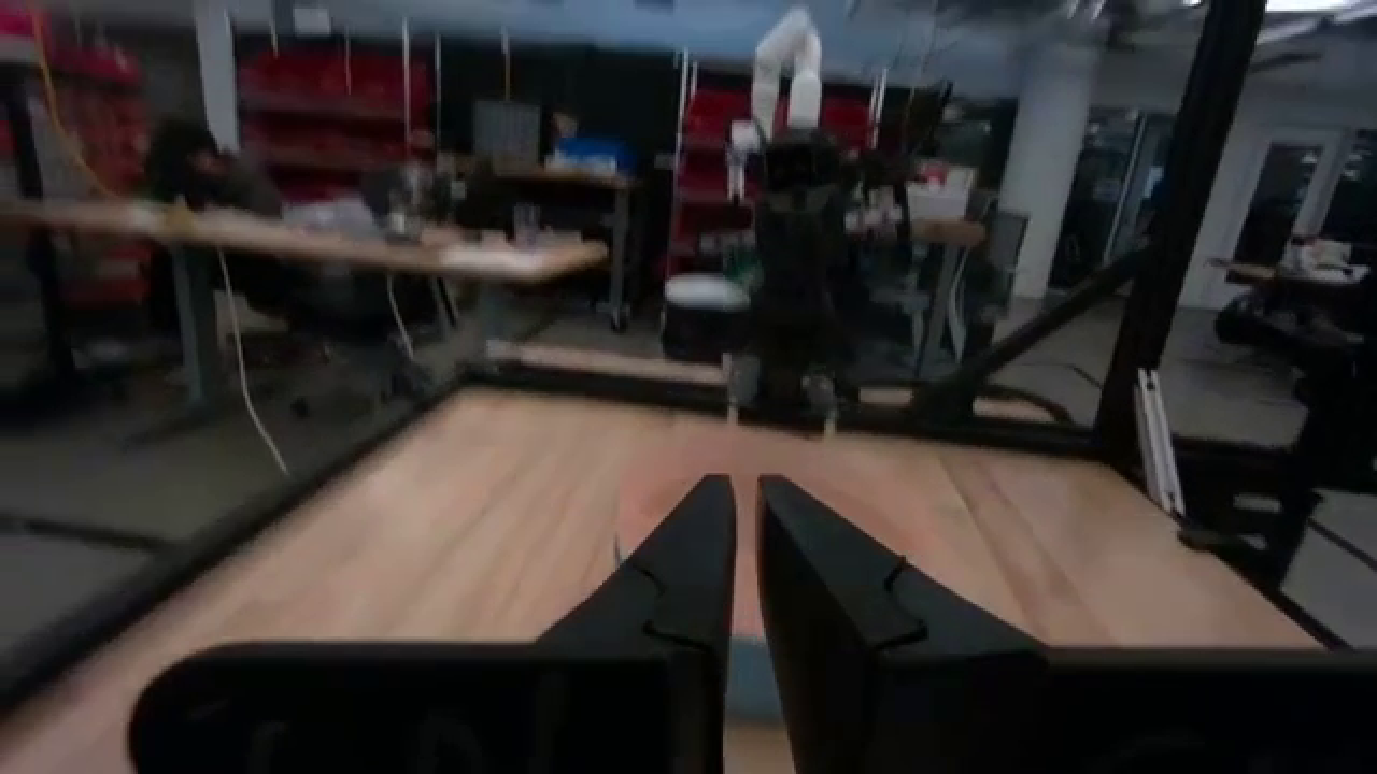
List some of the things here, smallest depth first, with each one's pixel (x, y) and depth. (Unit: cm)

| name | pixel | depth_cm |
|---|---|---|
| wooden desk | [491, 517] | 52.1 |
| wooden desk | [439, 250] | 216.2 |
| wooden desk | [956, 233] | 225.9 |
| office chair | [345, 310] | 262.7 |
| red storage bin | [115, 65] | 297.5 |
| blue box | [599, 155] | 384.5 |
| wooden desk | [625, 228] | 387.1 |
| red storage bin | [708, 115] | 390.6 |

